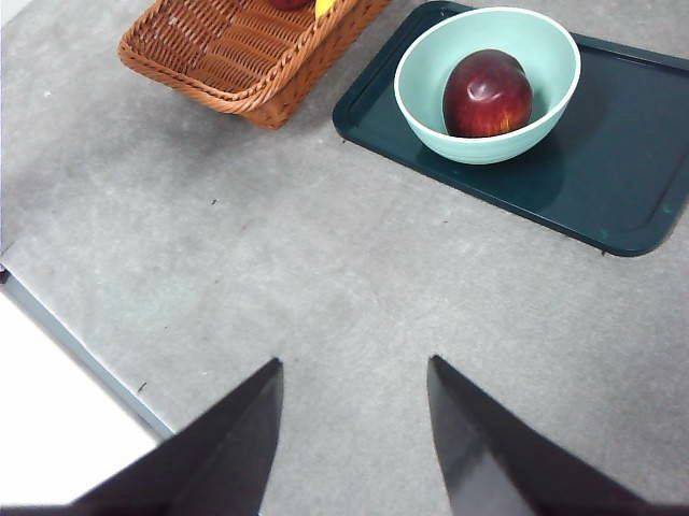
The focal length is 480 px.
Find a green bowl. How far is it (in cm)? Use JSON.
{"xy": [422, 111], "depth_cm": 36.3}
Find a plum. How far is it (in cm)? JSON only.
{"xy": [487, 94], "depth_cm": 31.7}
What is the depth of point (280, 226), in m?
0.385
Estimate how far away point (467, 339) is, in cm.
30.8
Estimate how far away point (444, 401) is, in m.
0.102
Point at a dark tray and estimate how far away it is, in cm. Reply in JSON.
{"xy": [603, 182], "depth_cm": 32.8}
